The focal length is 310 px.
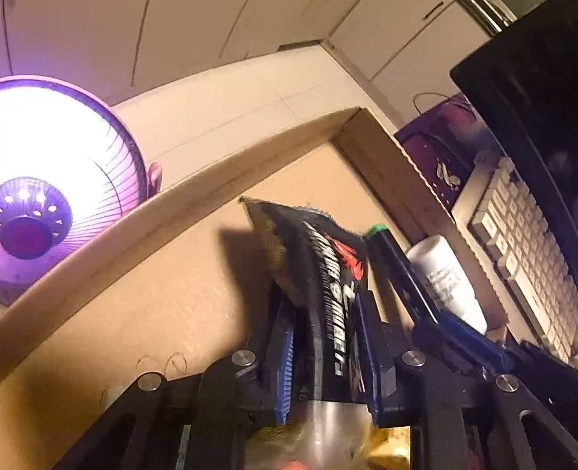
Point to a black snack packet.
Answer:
(325, 280)

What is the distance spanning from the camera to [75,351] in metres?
0.10

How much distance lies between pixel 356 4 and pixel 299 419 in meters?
1.71

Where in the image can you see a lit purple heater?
(24, 179)

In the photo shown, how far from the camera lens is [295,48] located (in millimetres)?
1413

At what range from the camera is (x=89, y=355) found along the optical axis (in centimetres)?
10.4

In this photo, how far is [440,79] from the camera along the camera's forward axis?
1230 mm

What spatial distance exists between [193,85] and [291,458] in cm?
123.2

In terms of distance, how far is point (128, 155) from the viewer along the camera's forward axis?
0.41 m

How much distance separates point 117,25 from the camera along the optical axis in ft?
1.89

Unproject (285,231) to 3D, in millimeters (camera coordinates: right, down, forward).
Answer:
(-1, -1, 115)

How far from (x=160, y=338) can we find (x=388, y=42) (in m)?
1.62

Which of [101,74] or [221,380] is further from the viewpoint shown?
[101,74]

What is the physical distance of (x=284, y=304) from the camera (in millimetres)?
105

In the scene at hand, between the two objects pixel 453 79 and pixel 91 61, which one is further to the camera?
pixel 91 61

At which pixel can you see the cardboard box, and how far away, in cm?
[129,241], 10.7 cm

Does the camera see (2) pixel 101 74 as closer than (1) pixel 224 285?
No

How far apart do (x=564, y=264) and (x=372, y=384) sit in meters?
0.41

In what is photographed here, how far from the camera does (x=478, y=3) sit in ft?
3.13

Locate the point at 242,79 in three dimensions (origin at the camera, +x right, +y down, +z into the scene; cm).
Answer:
(-21.1, -64.5, 117.7)
